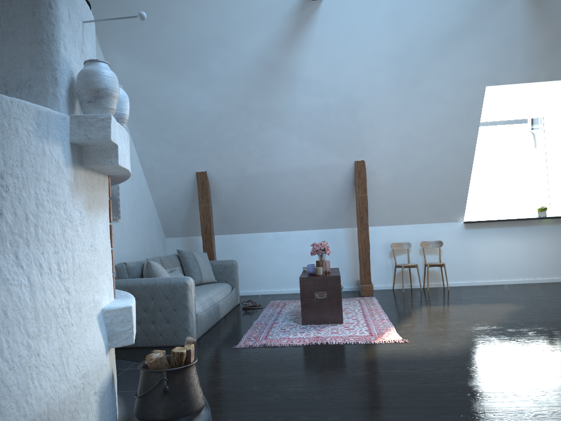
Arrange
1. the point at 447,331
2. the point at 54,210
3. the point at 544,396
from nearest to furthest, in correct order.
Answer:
1. the point at 54,210
2. the point at 544,396
3. the point at 447,331

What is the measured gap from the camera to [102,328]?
243 cm

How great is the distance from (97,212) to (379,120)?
4.47m

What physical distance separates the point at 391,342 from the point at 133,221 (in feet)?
12.7

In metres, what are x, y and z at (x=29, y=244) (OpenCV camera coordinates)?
(-1.01, 0.13, 1.95)

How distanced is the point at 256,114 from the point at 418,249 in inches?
125

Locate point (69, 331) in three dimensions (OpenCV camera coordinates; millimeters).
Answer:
(-896, 516, 2067)

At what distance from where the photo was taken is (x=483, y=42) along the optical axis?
557cm

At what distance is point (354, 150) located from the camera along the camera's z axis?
6536 mm

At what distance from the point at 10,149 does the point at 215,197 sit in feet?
17.2

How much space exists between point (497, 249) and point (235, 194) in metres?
3.94

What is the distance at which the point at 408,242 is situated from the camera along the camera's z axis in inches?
285

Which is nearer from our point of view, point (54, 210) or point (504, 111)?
point (54, 210)

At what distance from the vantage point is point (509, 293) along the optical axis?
20.6ft

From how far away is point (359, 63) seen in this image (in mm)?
5777

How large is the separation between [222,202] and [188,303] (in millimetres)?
2965

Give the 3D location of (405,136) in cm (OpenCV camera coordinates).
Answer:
(164, -97, 637)

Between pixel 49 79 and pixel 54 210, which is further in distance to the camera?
pixel 49 79

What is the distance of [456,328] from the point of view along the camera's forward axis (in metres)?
4.46

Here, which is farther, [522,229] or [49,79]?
[522,229]

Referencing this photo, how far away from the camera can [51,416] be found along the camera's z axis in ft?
5.85

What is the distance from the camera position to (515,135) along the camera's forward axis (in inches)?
501

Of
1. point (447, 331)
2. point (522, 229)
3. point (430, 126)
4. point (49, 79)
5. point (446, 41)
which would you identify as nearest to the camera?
point (49, 79)
